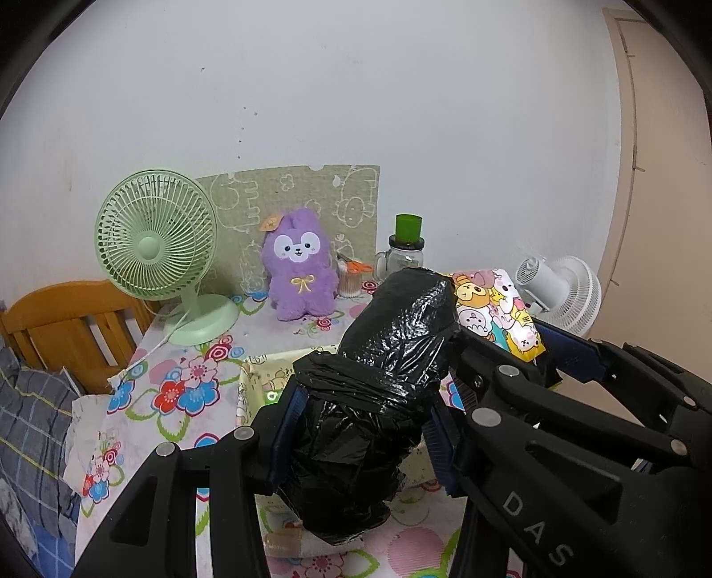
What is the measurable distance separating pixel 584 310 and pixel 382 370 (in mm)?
743

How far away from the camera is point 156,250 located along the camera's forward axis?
1.005 feet

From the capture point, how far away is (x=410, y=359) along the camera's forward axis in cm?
9.3

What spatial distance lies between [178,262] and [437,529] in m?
0.478

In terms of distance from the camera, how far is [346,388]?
0.290 ft

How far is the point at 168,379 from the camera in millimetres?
364

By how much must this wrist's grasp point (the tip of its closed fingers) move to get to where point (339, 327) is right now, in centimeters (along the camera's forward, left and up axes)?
(37.7, 3.6, 0.4)

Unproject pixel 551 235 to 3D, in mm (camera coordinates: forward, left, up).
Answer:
(758, -669, 262)

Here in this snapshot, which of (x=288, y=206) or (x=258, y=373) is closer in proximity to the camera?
(x=258, y=373)

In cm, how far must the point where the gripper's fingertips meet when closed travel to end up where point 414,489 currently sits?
20.9

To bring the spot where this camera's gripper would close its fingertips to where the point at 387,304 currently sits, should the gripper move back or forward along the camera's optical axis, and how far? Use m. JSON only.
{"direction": "back", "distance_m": 0.023}

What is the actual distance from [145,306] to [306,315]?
40.7cm

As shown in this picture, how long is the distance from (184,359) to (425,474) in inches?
16.63

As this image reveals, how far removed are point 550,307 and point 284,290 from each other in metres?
0.710

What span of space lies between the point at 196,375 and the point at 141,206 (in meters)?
0.278

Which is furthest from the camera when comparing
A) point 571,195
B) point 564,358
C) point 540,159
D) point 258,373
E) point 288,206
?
point 571,195

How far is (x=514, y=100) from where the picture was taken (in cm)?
49.2

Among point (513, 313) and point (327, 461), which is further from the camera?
point (513, 313)

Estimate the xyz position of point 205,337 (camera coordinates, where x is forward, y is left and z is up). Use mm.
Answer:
(453, 287, -50)

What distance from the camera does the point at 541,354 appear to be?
0.110m

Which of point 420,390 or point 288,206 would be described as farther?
point 288,206

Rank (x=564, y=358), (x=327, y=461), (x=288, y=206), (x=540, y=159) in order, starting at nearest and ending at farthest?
(x=327, y=461) < (x=564, y=358) < (x=288, y=206) < (x=540, y=159)

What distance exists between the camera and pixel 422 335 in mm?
98

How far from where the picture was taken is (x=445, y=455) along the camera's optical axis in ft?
0.208

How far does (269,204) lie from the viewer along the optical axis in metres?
0.529

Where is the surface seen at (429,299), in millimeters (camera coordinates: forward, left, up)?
(106, -28, 5)

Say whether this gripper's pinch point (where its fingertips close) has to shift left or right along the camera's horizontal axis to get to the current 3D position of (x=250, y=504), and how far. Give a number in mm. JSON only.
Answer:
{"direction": "left", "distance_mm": 25}
